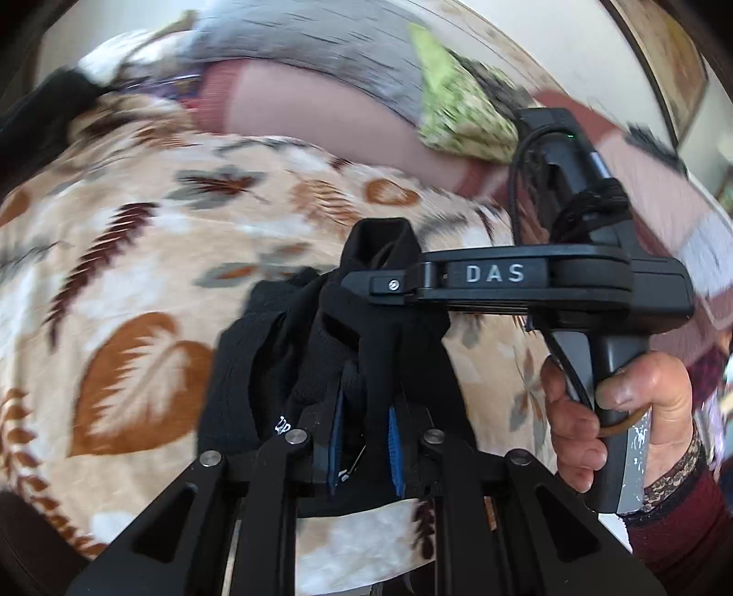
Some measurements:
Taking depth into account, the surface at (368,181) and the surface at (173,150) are 383 millimeters apart.
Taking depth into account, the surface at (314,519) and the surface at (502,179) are 901 millimeters apart.
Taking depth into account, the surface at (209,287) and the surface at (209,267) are 26 millimeters apart.
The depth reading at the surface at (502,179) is 718 millimeters.
